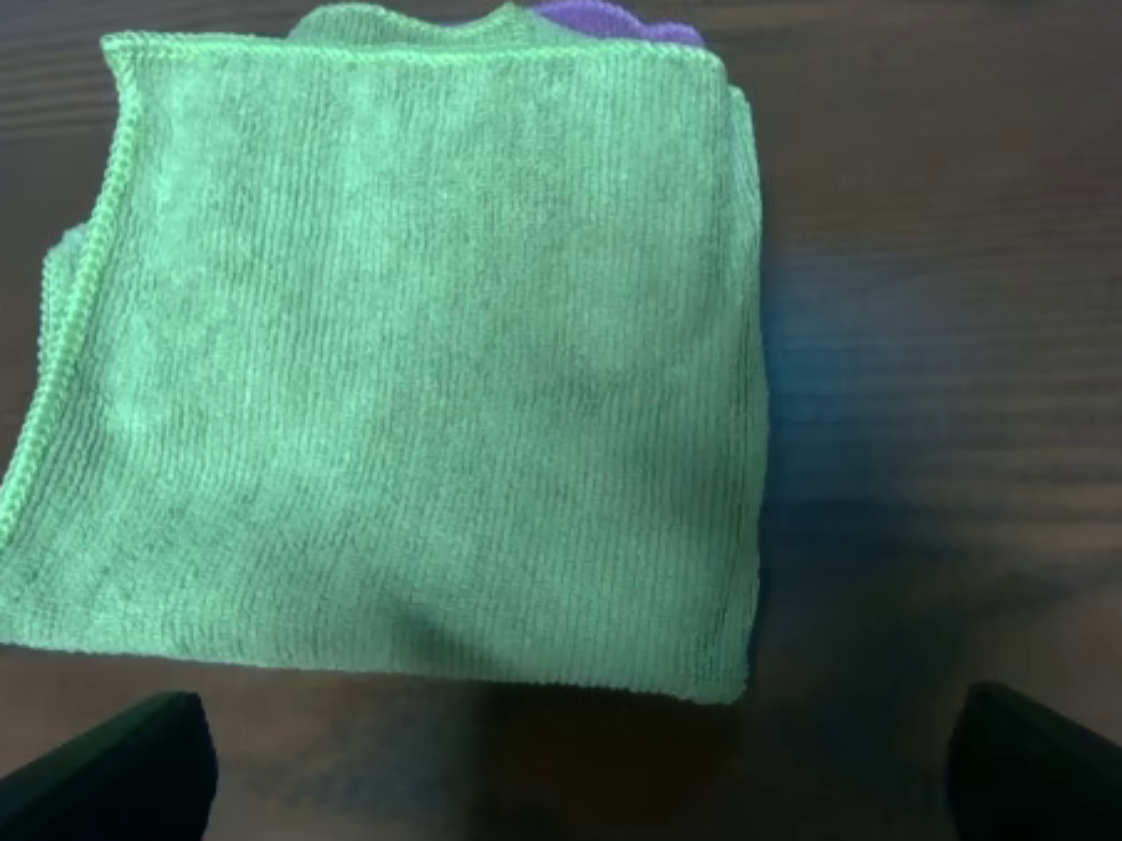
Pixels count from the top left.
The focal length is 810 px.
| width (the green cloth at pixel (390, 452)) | 15 centimetres |
